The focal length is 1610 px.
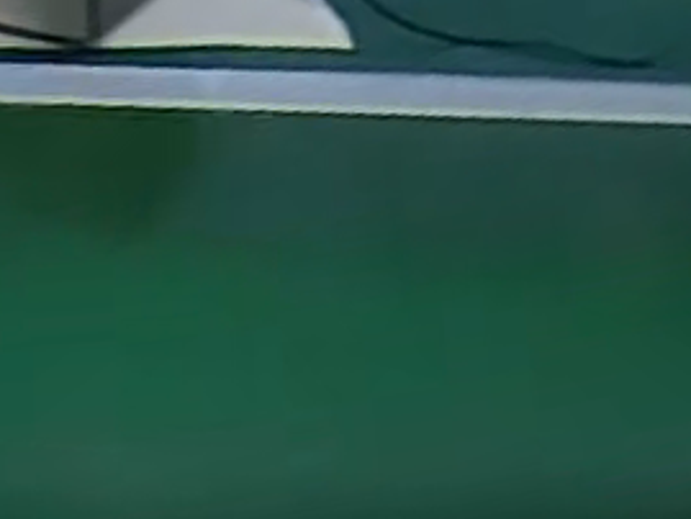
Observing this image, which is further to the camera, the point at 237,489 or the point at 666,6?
the point at 237,489

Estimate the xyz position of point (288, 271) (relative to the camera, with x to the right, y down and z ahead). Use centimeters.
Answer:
(-4.1, 0.8, 119.0)

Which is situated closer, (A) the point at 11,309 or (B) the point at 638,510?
(B) the point at 638,510

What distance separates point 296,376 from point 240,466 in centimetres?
7.8

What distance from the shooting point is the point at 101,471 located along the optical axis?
1218 millimetres

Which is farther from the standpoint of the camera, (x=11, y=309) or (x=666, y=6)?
(x=11, y=309)

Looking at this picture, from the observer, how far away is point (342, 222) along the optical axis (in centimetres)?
118.0

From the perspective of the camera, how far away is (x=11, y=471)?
123.0 cm

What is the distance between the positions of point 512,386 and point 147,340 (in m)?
0.276

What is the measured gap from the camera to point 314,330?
1189 millimetres

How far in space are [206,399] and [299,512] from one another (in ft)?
0.354

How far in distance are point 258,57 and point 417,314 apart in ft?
1.089

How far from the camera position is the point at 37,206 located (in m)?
1.212

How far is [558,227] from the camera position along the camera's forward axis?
3.673ft

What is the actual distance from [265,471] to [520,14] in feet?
1.260

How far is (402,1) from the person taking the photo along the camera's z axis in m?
1.070

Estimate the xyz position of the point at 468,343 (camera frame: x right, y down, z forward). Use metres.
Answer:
(0.088, 0.059, 1.151)

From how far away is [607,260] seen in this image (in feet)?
3.626

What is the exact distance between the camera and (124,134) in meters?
1.201

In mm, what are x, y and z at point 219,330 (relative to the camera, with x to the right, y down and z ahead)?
(-93, 52, 1203)

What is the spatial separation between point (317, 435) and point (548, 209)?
0.239 meters
